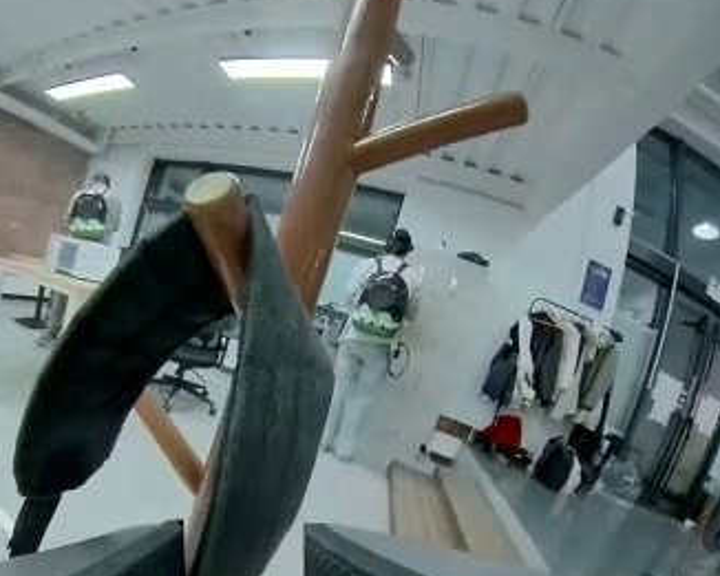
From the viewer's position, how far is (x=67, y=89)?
89.61 inches

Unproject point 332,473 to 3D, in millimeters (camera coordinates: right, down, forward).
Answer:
(-124, 1258, 2098)

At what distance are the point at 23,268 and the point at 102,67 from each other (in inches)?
99.33

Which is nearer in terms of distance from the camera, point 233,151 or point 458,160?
point 458,160

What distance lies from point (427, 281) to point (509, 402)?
49.79 inches

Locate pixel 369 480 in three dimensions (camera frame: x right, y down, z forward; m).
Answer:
(0.145, 1.351, 2.217)

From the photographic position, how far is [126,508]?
3.122 ft

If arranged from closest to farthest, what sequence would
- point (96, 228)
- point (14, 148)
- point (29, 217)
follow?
point (96, 228) → point (14, 148) → point (29, 217)

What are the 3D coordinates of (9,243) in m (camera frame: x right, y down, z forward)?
(-4.303, -0.849, 2.768)

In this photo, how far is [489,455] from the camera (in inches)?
111.47

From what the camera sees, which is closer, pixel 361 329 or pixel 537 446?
pixel 361 329

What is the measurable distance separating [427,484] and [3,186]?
5.635 metres

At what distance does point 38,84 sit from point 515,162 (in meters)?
5.298

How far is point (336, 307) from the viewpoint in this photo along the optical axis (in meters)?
3.810

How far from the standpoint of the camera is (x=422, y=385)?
117.40 inches

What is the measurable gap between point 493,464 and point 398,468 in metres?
0.805

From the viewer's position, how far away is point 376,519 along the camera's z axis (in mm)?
1715

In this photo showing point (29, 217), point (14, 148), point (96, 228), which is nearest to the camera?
point (96, 228)

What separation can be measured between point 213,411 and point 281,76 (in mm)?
2506

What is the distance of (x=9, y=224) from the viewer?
2.744m

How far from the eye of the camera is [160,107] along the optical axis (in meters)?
3.383

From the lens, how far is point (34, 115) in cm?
272.5
